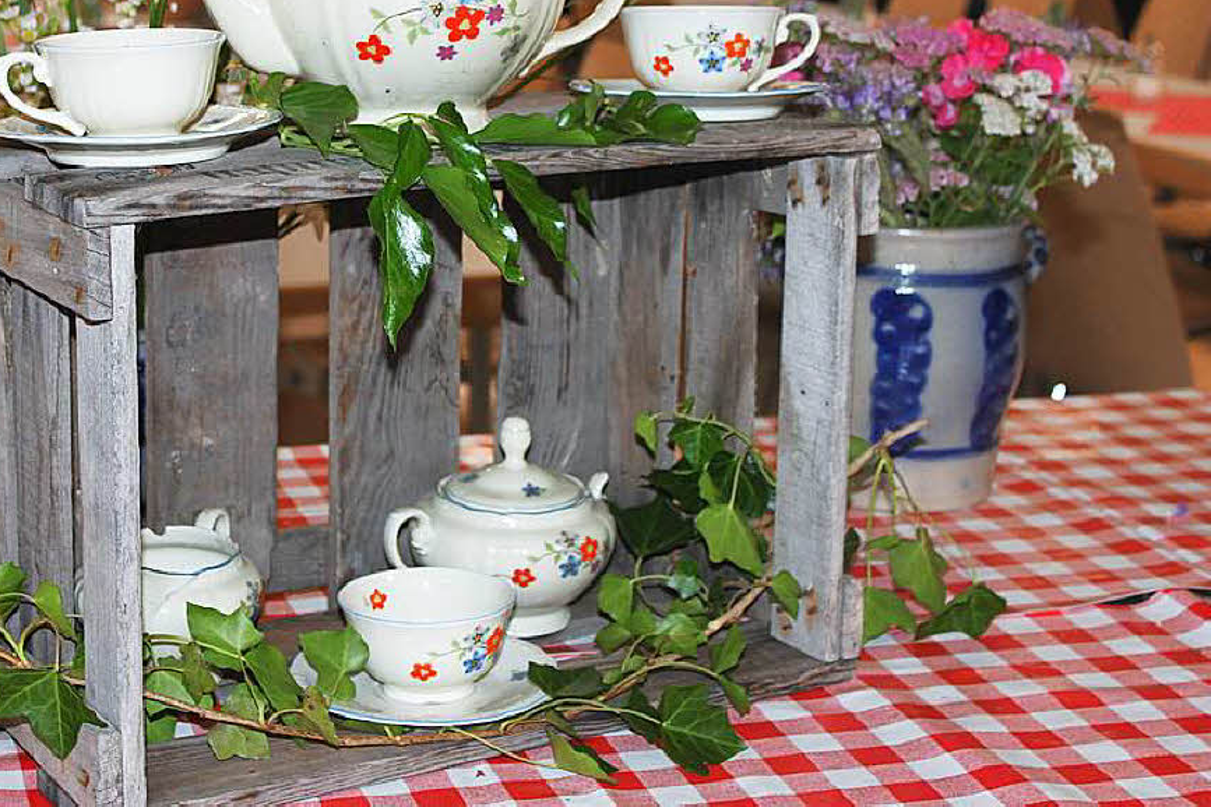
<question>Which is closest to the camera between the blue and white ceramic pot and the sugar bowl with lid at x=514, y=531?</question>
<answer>sugar bowl with lid</answer>
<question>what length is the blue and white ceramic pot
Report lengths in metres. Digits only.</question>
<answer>0.19</answer>
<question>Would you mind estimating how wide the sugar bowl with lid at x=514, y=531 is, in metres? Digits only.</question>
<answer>0.13</answer>
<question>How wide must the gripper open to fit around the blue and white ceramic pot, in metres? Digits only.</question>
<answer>0.11</answer>
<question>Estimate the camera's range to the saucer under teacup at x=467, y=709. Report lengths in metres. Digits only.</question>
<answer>1.62</answer>
